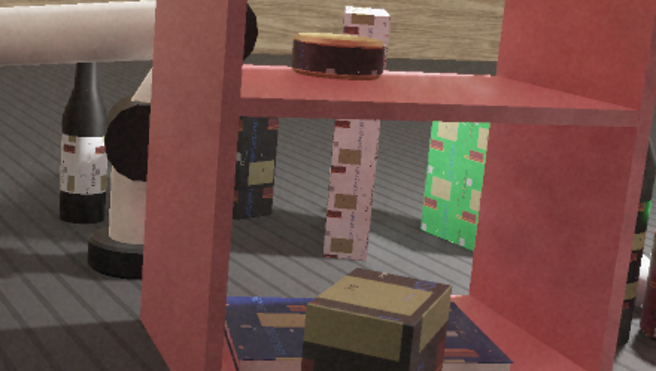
From where the picture was taken, the spot at 315,231 is about 142.0 cm away.
From where the picture was taken, the box located at 354,158 is about 127.1 cm away.
From where the picture was taken, the spot at 157,245 is about 94.7 cm away.
From where the picture was taken, the spot at 579,333 is about 96.5 cm away.
From where the picture was taken, the spot at 424,145 is about 222.6 cm away.
From where the picture was taken, the spot at 242,219 is about 144.9 cm away.
In camera coordinates, the spot at 272,356 has a depth of 87.6 cm.
distance from the box located at 354,158 to the spot at 315,231 is roughly 18.3 cm
